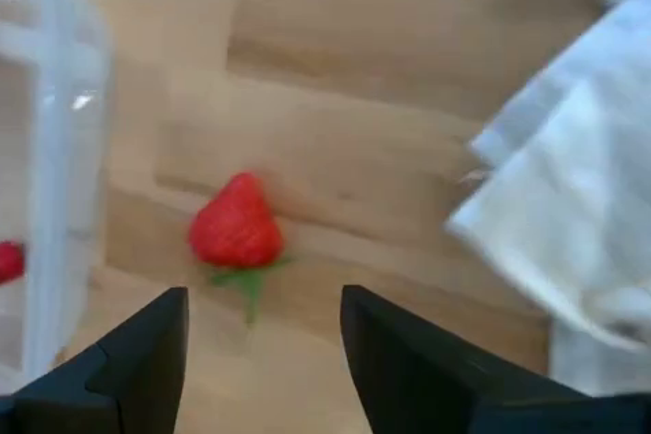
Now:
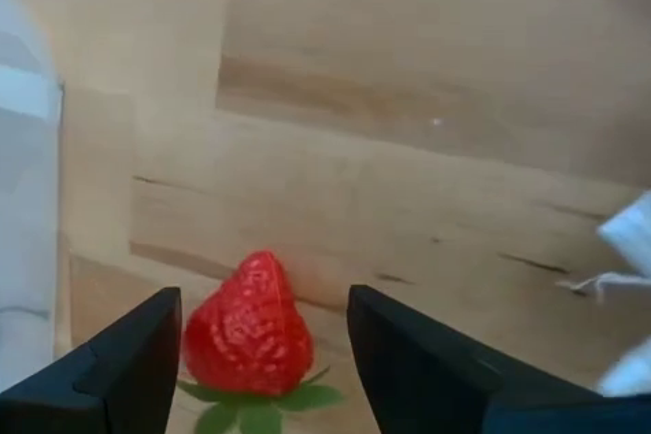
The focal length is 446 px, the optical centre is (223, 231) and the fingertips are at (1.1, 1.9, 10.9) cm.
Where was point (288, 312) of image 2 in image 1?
[262, 212]
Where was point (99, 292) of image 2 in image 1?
[130, 218]
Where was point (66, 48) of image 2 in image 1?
[116, 29]
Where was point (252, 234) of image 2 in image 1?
[246, 164]
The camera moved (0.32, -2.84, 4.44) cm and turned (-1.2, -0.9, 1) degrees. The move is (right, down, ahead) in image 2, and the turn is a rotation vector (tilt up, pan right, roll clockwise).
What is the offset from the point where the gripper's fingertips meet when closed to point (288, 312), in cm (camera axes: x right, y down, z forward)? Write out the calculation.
Same point in image 1: (262, 212)
Lens distortion: small
Corrected for the turn = (262, 212) rotated by (1.2, 0.9, -1) degrees = (269, 202)
Parallax in y = 202 - 312 = -110 px
Pixels from centre = 202 - 231 = -29 px
Depth = (focal length · move down - pixels from centre · move ahead) / parallax = (446 · (-2.84) - (-29) · 4.44) / (-110) = (-1266.64 - (-128.76)) / (-110) = -1137.88 / (-110) = 10.3 cm
Right of the camera = (x - centre x) · depth / focal length = (288 - 223) · 10.3 / 446 = 1.5 cm
Down from the camera = (y - centre y) · depth / focal length = (312 - 231) · 10.3 / 446 = 1.9 cm
From the fingertips = (right, down, depth) - fingertips = (1.5, 1.9, 10.3) - (1.1, 1.9, 10.9) = (0.4, 0.0, -0.6) cm
Between the fingers? yes
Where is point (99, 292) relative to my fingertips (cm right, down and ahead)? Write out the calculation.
Same point in image 1: (130, 218)
Lens distortion: small
Corrected for the turn = (130, 218) rotated by (1.2, 0.9, -1) degrees = (137, 210)
Parallax in y = 210 - 292 = -82 px
Pixels from centre = 210 - 231 = -21 px
Depth = (focal length · move down - pixels from centre · move ahead) / parallax = (446 · (-2.84) - (-21) · 4.44) / (-82) = (-1266.64 - (-93.24)) / (-82) = -1173.4 / (-82) = 14.3 cm
Right of the camera = (x - centre x) · depth / focal length = (99 - 223) · 14.3 / 446 = -4.0 cm
Down from the camera = (y - centre y) · depth / focal length = (292 - 231) · 14.3 / 446 = 2.0 cm
From the fingertips = (right, down, depth) - fingertips = (-4.0, 2.0, 14.3) - (1.1, 1.9, 10.9) = (-5.1, 0.1, 3.4) cm
Between the fingers? no
